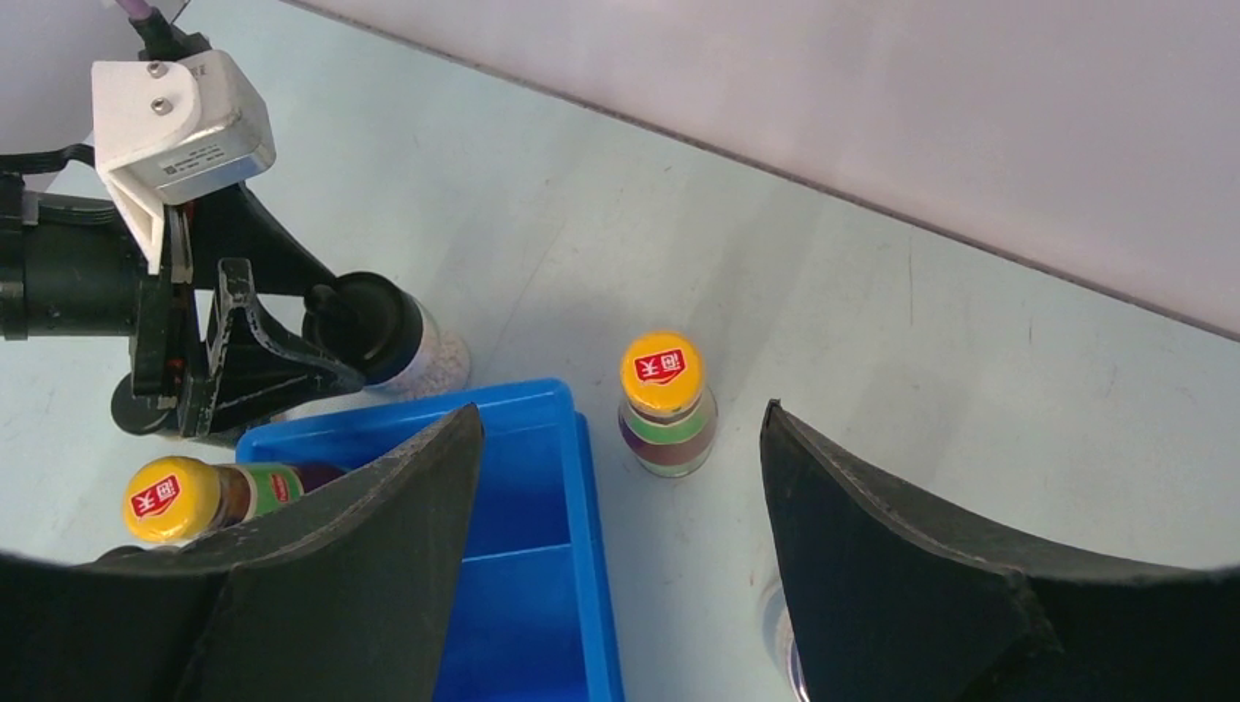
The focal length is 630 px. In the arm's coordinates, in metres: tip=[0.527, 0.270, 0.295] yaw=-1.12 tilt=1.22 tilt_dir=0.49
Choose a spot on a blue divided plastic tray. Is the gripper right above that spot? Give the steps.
Blue divided plastic tray: at (531, 632)
Spot straight below the gripper: (665, 510)
Error right in the picture ≈ -0.085 m
Error up in the picture ≈ -0.074 m
Picture right, in the arm's axes = (cos(yaw), sin(yaw)) = (cos(-1.12), sin(-1.12)) = (0.436, -0.900)
Picture up, in the arm's axes = (-sin(yaw), cos(yaw)) = (0.900, 0.436)
Move = error right · picture right + error up · picture up = -0.085 · (0.436, -0.900) + (-0.074) · (0.900, 0.436) = (-0.104, 0.044) m
Goal = tip + move = (0.527, 0.270) + (-0.104, 0.044) = (0.423, 0.314) m
Length of the move = √((-0.104)² + 0.044²) = 0.113 m
Lined up (within 0.02 m)? 0.113 ≥ 0.02, so no
